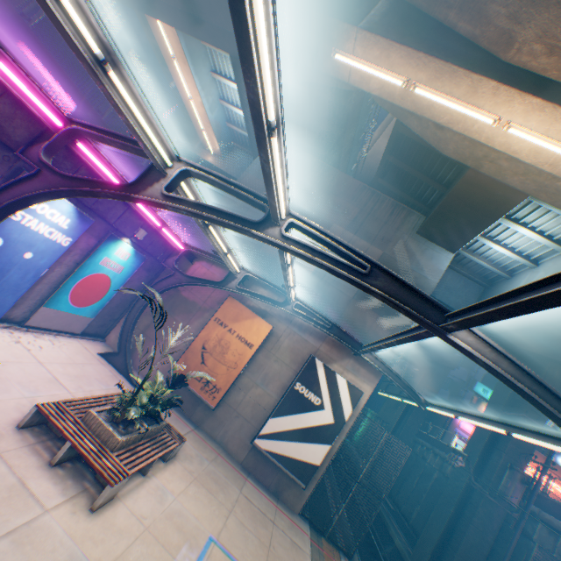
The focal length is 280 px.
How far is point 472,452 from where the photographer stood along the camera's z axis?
53.8 feet

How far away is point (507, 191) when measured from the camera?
9.80 metres

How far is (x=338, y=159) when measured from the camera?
52.3ft

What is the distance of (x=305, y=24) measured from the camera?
788 cm

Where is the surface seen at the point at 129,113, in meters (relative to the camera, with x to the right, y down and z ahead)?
(-2.64, -2.92, 4.91)

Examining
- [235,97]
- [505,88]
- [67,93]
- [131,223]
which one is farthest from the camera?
[235,97]

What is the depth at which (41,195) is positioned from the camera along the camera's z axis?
6.29 metres

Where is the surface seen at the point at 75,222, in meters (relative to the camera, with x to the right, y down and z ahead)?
(-6.82, -1.94, 9.34)

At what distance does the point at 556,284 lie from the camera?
2793 millimetres

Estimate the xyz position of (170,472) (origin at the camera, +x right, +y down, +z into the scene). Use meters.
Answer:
(-3.31, 5.79, 8.44)

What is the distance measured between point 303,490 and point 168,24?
20612 mm

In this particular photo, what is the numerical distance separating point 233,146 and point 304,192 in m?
9.22

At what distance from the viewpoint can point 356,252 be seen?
5301mm

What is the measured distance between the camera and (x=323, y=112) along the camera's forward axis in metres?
14.3

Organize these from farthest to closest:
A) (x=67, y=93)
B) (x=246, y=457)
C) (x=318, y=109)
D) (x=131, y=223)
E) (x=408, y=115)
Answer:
(x=318, y=109), (x=246, y=457), (x=131, y=223), (x=408, y=115), (x=67, y=93)

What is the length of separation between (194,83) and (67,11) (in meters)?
14.8

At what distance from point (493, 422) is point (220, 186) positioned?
8923 mm

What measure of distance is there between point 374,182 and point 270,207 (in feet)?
41.3

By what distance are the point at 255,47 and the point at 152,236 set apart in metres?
11.7

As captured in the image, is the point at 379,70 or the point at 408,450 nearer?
the point at 379,70

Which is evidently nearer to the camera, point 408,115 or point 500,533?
point 408,115

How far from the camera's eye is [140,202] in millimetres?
6215

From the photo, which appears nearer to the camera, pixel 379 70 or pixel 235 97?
pixel 379 70
